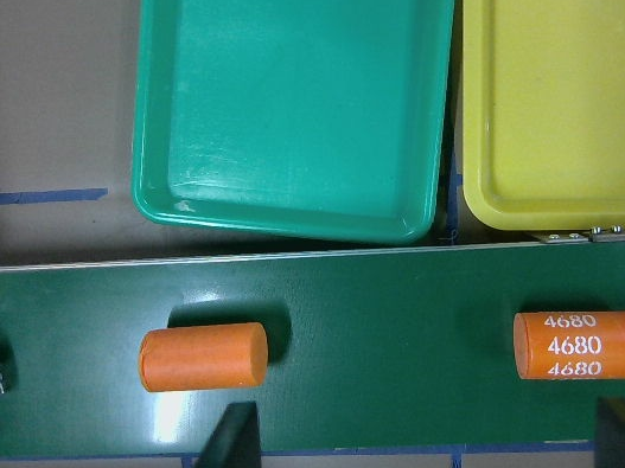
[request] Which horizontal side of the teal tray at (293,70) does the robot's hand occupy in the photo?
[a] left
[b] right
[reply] [b] right
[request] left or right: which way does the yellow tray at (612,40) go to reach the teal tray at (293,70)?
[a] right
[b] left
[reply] [b] left
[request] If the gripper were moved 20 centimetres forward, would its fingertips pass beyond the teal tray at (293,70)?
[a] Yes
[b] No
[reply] [b] No
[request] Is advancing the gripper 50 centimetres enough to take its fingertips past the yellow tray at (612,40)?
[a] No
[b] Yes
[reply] [b] Yes
